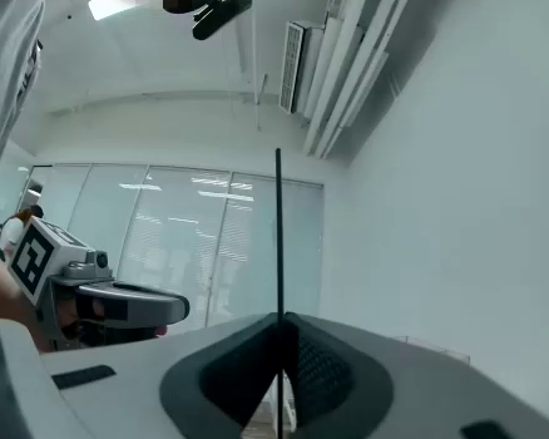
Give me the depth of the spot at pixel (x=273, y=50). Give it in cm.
about 172.5 centimetres
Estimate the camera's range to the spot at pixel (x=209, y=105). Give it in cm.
about 245.5 centimetres
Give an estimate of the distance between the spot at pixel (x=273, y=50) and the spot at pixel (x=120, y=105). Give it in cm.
about 271.7 centimetres
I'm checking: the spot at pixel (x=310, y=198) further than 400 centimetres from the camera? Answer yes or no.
no
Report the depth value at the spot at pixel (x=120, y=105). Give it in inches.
about 96.1 inches
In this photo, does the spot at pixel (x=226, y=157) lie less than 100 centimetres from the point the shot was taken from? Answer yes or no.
no
